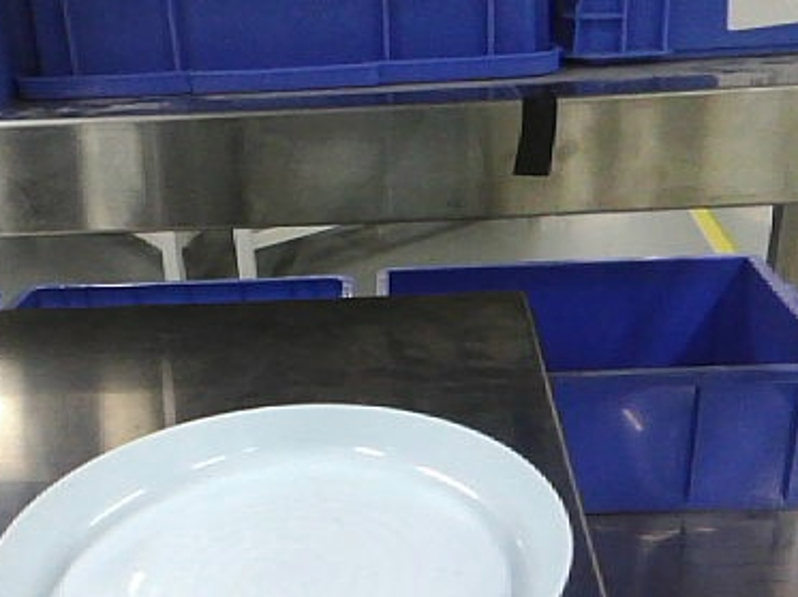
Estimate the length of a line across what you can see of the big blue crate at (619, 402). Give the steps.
Physical size ≈ 26.0 cm
Edge pixels: (617, 261), (621, 509)
Size in pixels = √((621 - 617)² + (509 - 261)²) = 248 px
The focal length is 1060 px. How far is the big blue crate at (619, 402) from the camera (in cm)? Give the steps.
Depth = focal length · physical size / size in pixels = 1060 · 26.0 / 248 = 111.1 cm
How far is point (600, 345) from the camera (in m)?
1.138
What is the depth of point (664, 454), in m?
1.037
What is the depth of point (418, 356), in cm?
51.6
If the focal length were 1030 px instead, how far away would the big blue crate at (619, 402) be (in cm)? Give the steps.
Depth = focal length · physical size / size in pixels = 1030 · 26.0 / 248 = 108.0 cm
